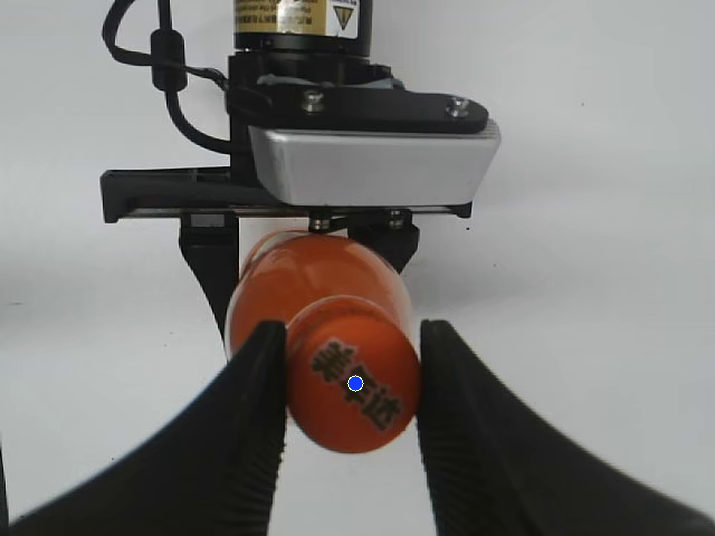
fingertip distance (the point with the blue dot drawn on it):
1.2 centimetres
